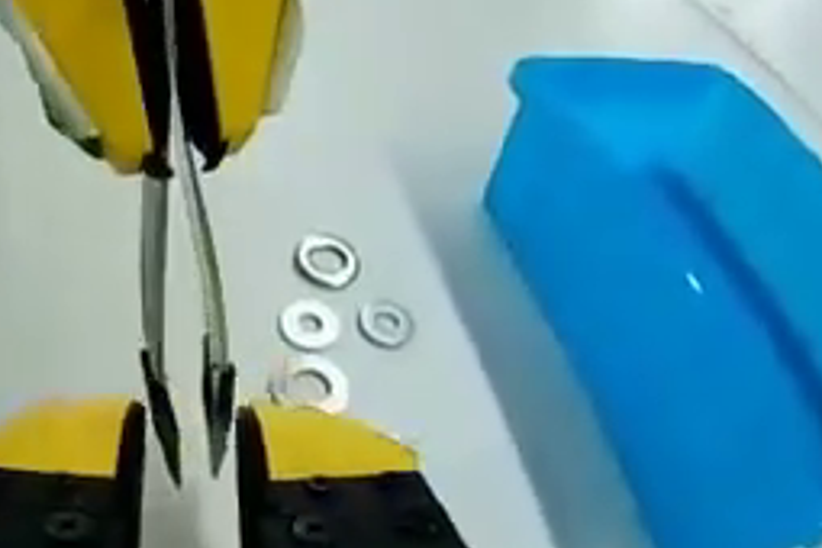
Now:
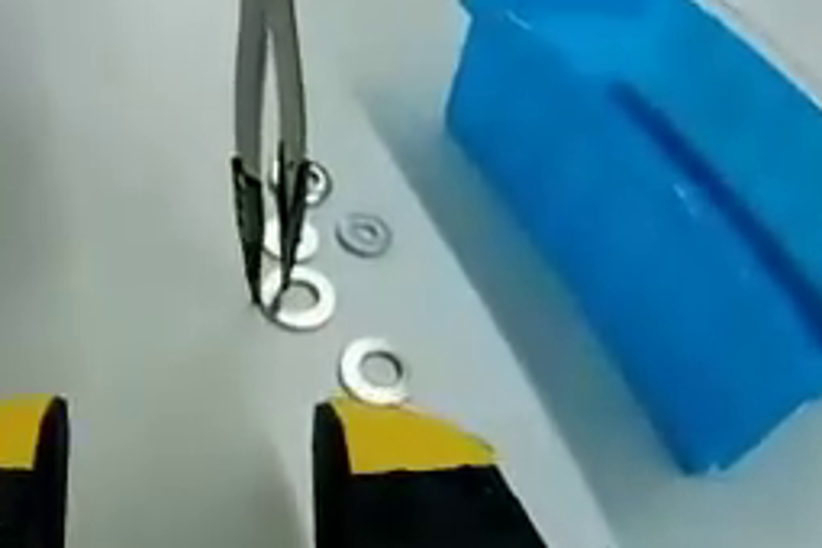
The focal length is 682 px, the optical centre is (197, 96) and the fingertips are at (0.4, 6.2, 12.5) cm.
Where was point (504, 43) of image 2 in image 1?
[550, 129]
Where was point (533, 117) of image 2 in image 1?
[572, 207]
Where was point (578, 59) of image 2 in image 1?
[622, 147]
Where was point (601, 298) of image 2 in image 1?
[620, 410]
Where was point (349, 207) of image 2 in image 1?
[374, 294]
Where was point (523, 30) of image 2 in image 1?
[571, 116]
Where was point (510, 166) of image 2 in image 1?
[544, 258]
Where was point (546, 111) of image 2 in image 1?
[585, 201]
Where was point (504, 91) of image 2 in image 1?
[545, 179]
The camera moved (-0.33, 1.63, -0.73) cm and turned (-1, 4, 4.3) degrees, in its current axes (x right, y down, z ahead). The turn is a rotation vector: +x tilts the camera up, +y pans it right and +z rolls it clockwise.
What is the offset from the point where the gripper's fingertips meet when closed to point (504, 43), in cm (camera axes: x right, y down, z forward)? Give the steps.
In image 1: (550, 129)
Lens distortion: too large to triangulate
Depth ~ 19.0 cm
Right of the camera ~ 9.2 cm
Down from the camera ~ -1.6 cm
Offset = (right, down, depth) - fingertips = (9.2, -1.6, 19.0) - (0.4, 6.2, 12.5) = (8.8, -7.8, 6.5) cm
Between the fingers? no
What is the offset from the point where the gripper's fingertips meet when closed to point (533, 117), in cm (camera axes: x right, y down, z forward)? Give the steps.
In image 1: (572, 207)
Lens distortion: too large to triangulate
Depth ~ 18.2 cm
Right of the camera ~ 9.8 cm
Down from the camera ~ 0.6 cm
Offset = (right, down, depth) - fingertips = (9.8, 0.6, 18.2) - (0.4, 6.2, 12.5) = (9.4, -5.6, 5.7) cm
Between the fingers? no
